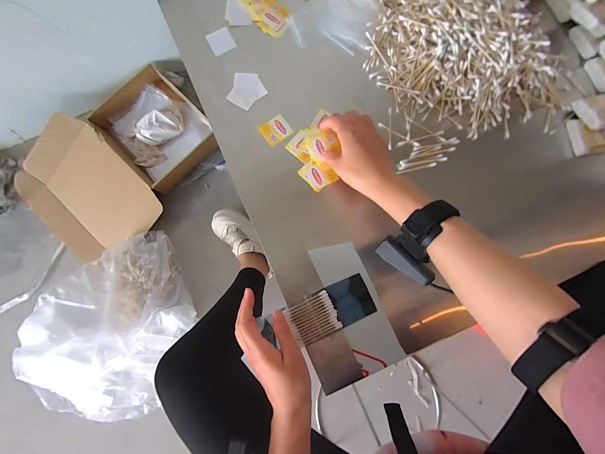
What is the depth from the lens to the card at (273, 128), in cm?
44.3
